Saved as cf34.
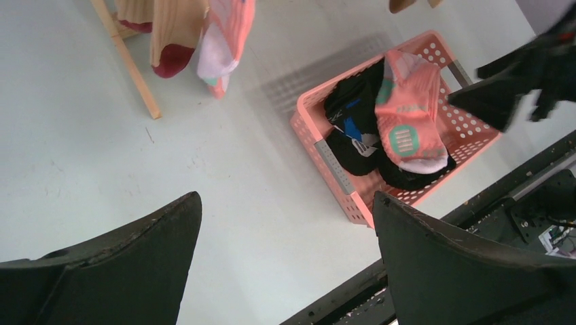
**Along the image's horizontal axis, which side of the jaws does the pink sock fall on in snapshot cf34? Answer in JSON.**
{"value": "right"}

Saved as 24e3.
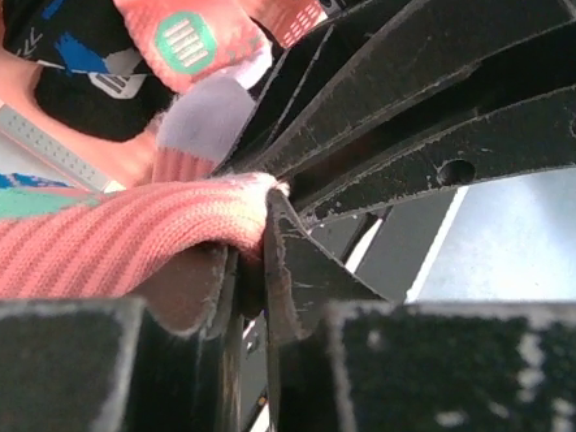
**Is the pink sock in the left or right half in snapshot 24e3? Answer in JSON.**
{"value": "left"}

